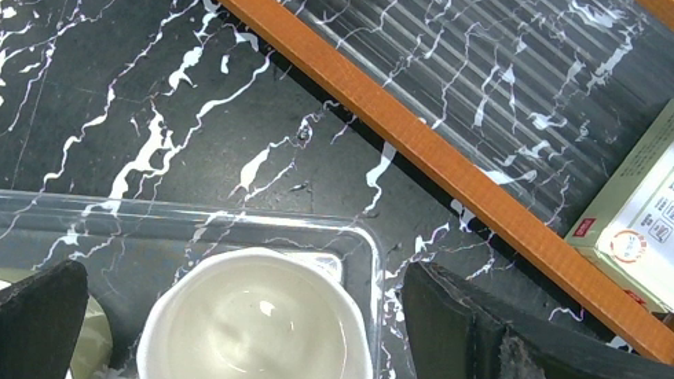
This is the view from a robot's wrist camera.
If the gripper stays perfectly still, does the white cup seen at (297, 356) have to move to the right to line up with it?
A) Yes
B) No
B
Is the small box seen at (644, 231) within 0.2 metres of the gripper's fingertips by straight-line distance?
A) Yes
B) No
B
Assuming the white cup stays put, should the small box seen at (644, 231) be carried down or up in the picture to reach it?
A) down
B) up
A
